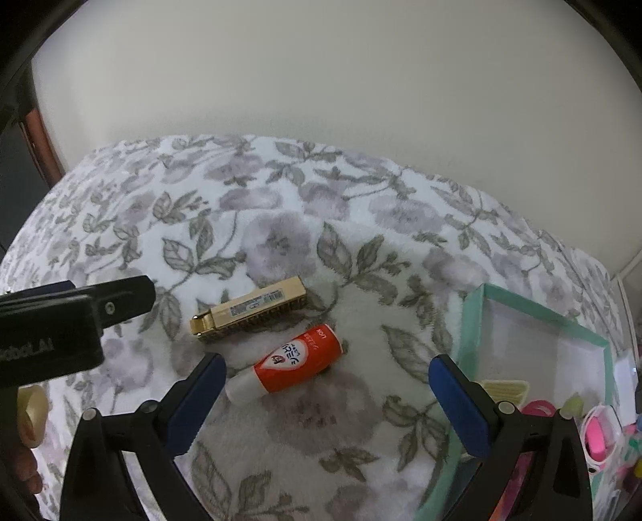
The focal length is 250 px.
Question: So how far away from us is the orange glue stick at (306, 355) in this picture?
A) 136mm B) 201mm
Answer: A

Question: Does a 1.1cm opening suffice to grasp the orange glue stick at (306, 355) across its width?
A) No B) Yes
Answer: A

